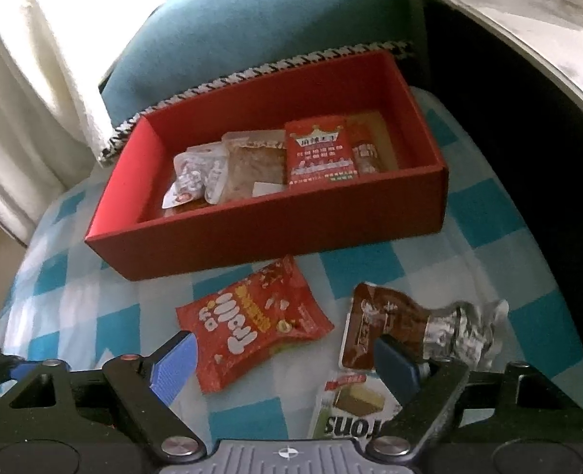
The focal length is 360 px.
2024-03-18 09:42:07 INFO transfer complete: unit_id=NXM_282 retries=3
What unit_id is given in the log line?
NXM_282
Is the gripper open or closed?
It is open.
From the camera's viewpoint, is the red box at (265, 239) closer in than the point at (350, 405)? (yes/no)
no
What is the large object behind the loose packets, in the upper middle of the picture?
A red open box
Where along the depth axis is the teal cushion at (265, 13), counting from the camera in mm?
321 millimeters
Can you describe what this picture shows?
A robot gripper is in front of a table with a blue and white covering, where a red box holds several snack packets and more packets lie in front of it.
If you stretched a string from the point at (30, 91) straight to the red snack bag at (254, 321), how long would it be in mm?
389 millimeters
